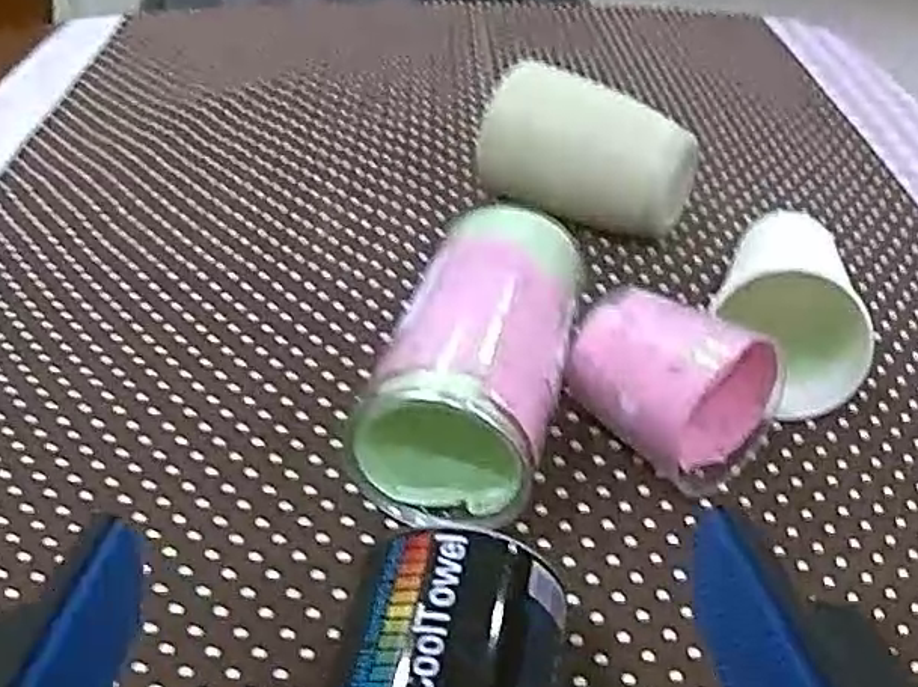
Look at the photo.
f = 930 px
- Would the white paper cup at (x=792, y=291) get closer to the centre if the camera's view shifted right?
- Yes
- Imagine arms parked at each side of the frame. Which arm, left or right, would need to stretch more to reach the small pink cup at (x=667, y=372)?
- Left
